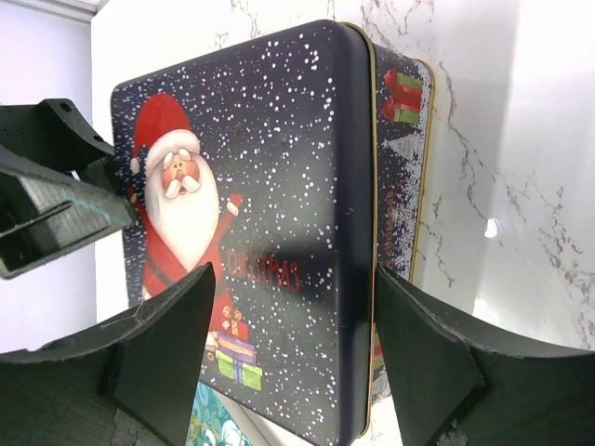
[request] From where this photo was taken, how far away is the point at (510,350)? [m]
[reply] 0.065 metres
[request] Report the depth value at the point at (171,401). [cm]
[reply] 9.8 centimetres
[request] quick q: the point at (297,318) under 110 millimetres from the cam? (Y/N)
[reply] N
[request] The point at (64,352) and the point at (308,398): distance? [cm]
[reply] 10.6 centimetres
